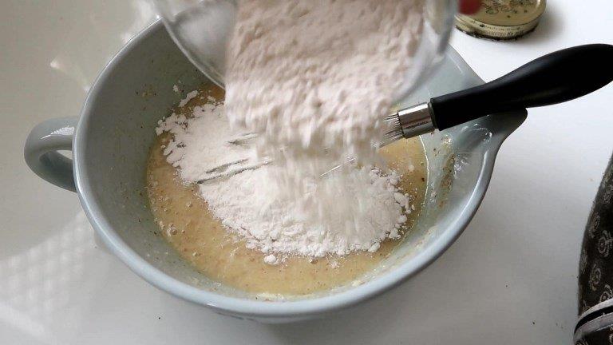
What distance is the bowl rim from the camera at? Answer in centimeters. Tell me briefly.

Roughly 43.7 centimeters from the viewpoint.

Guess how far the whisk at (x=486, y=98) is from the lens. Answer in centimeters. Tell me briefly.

Approximately 46.8 centimeters.

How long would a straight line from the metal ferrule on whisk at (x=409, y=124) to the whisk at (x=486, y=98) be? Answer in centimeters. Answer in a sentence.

They're about 4.8 centimeters apart.

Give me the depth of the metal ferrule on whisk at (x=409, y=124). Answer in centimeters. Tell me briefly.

48.8 centimeters, roughly.

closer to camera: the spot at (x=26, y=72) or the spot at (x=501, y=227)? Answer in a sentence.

The spot at (x=501, y=227) is nearer.

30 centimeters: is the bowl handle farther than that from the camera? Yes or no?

yes

